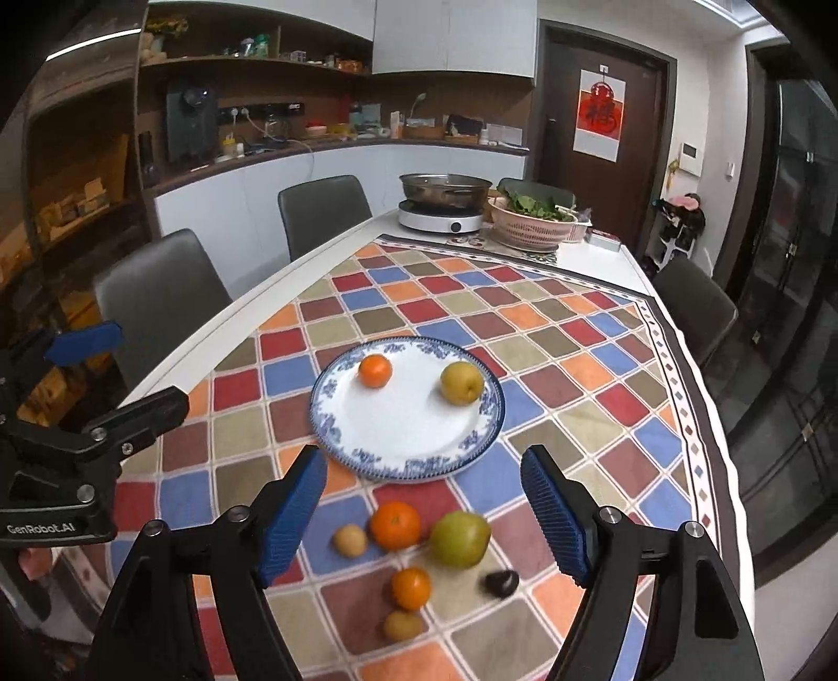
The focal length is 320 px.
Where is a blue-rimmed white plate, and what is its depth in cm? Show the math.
Pixel: (399, 431)
Edges: (310, 409), (505, 409)
Size in the image = 505 - 310 = 195 px
Real size ≈ 21.6 cm
Depth = focal length × real size / size in the image = 320 × 21.6 / 195 = 35.4 cm
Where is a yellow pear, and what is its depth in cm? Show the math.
Pixel: (461, 381)
Edges: (440, 383), (484, 383)
Size in the image = 484 - 440 = 44 px
Real size ≈ 4.8 cm
Depth = focal length × real size / size in the image = 320 × 4.8 / 44 = 34.9 cm
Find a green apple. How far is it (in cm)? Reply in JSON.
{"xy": [461, 535], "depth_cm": 21.2}
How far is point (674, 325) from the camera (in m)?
0.560
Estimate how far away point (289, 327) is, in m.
0.479
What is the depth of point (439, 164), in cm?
174.0
